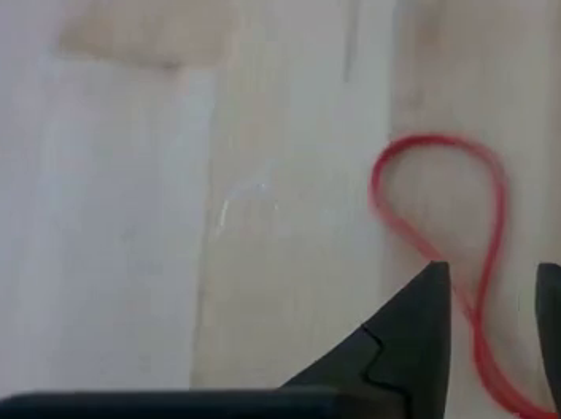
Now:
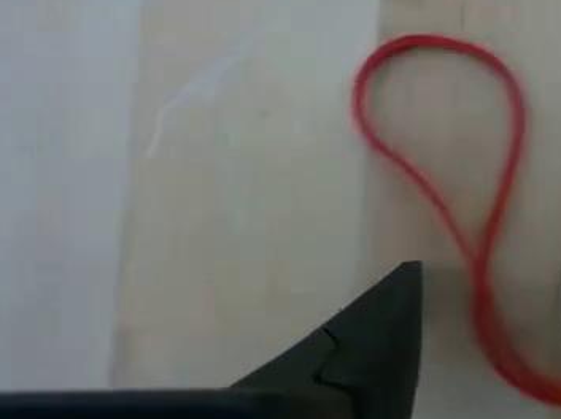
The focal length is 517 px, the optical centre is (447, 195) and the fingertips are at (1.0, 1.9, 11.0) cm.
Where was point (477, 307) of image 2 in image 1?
[476, 350]
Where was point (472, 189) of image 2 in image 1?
[468, 257]
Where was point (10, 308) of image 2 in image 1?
[109, 360]
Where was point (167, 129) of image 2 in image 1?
[229, 215]
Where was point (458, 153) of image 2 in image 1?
[455, 225]
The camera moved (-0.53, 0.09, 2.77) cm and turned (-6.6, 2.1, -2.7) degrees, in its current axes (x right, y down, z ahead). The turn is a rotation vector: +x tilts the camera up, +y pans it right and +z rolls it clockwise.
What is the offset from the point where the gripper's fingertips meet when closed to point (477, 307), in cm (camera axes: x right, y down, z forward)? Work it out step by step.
Same point in image 1: (476, 350)
Lens distortion: small
Without the rotation = (476, 350) rotated by (6.6, -2.1, 2.7) degrees = (451, 288)
Parallax in x = 451 − 477 = -26 px
Pixels from centre = 451 − 447 = 4 px
Depth = (focal length × move right − pixels from centre × move ahead) / parallax = (517 × (-0.53) − 4 × 2.77) / (-26) = (-274.01 − 11.08) / (-26) = -285.09 / (-26) = 11.0 cm
Right of the camera = (x − centre x) × depth / focal length = (477 − 447) × 11.0 / 517 = 0.6 cm
Down from the camera = (y − centre y) × depth / focal length = (307 − 195) × 11.0 / 517 = 2.4 cm
From the fingertips = (right, down, depth) − fingertips = (0.6, 2.4, 11.0) − (1.0, 1.9, 11.0) = (-0.4, 0.5, 0.0) cm
Between the fingers? yes
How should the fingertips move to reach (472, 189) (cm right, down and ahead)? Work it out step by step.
Same point in image 1: (468, 257)
Lens distortion: small
Without the rotation = (468, 257) rotated by (6.6, -2.1, 2.7) degrees = (447, 198)
Parallax in x = 447 − 472 = -25 px
Pixels from centre = 447 − 447 = 0 px
Depth = (focal length × move right − pixels from centre × move ahead) / parallax = (517 × (-0.53) − 0 × 2.77) / (-25) = (-274.01 − 0) / (-25) = -274.01 / (-25) = 11.0 cm
Right of the camera = (x − centre x) × depth / focal length = (472 − 447) × 11.0 / 517 = 0.5 cm
Down from the camera = (y − centre y) × depth / focal length = (189 − 195) × 11.0 / 517 = -0.1 cm
From the fingertips = (right, down, depth) − fingertips = (0.5, -0.1, 11.0) − (1.0, 1.9, 11.0) = (-0.5, -2.0, 0.0) cm
Between the fingers? no
